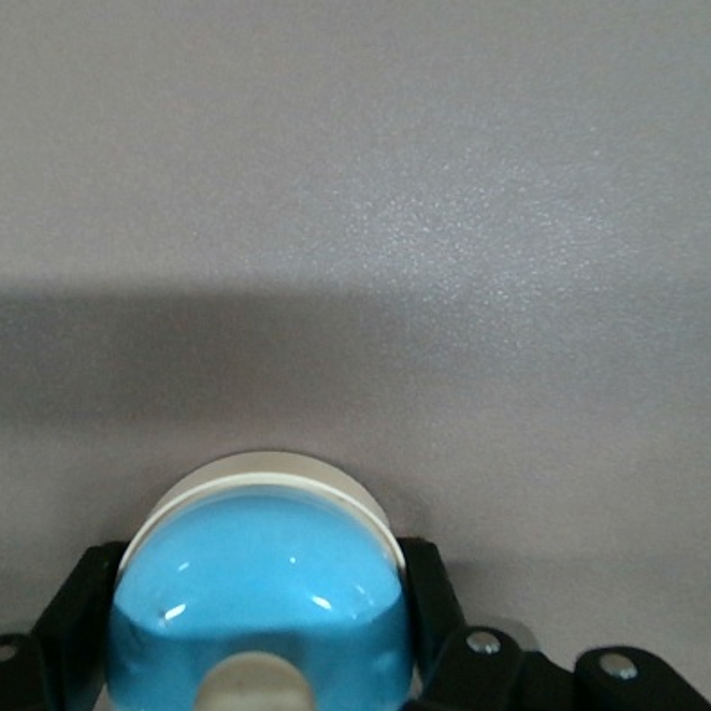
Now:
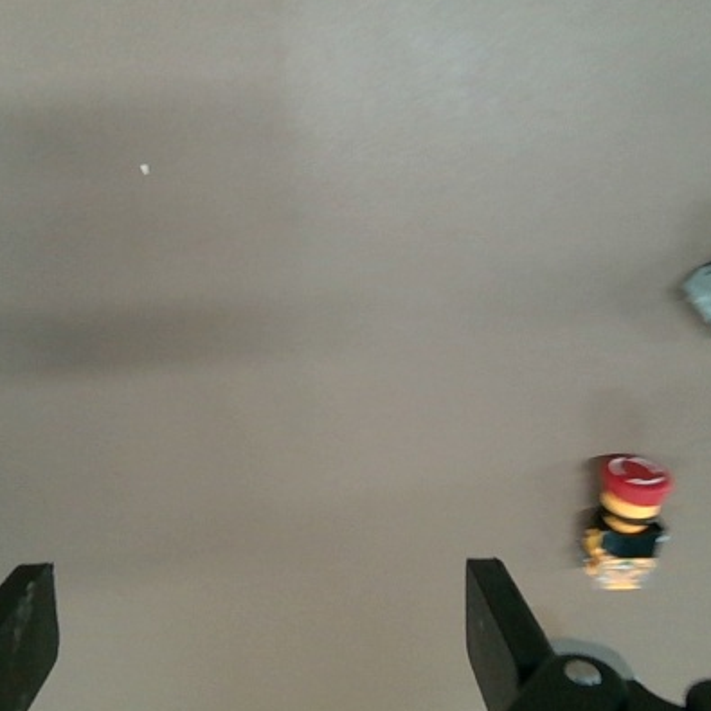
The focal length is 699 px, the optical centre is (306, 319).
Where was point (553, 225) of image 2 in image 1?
[426, 313]
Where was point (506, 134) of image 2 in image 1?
[297, 78]
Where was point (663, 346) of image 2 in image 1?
out of view
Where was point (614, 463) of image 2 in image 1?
out of view
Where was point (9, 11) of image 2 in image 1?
out of view
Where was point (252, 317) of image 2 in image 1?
out of view
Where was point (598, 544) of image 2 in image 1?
out of view
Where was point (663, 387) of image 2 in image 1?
out of view
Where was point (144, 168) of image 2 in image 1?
out of view
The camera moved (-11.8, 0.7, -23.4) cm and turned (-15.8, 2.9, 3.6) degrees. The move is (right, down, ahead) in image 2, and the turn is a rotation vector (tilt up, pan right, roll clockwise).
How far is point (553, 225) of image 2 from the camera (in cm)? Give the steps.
Same point in image 1: (426, 313)
Lens distortion: small
Corrected for the turn = (426, 313) rotated by (15.8, -2.9, -3.6) degrees = (387, 109)
Shift in x = 387 − 553 = -166 px
Pixels from centre = 387 − 306 = 81 px
Depth = (focal length × move right − pixels from centre × move ahead) / shift = (699 × (-11.8) − 81 × (-23.4)) / (-166) = (-8248.2 − (-1895.4)) / (-166) = -6352.8 / (-166) = 38.3 cm
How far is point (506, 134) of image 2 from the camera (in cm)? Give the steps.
Same point in image 1: (297, 78)
Lens distortion: small
Corrected for the turn = (297, 78) rotated by (15.8, -2.9, -3.6) degrees = (233, -166)
Shift in y = -166 − 134 = -300 px
Pixels from centre = -166 − 319 = -485 px
Depth = (focal length × move down − pixels from centre × move ahead) / shift = (699 × 0.7 − (-485) × (-23.4)) / (-300) = (489.3 − 11349) / (-300) = -10859.7 / (-300) = 36.2 cm
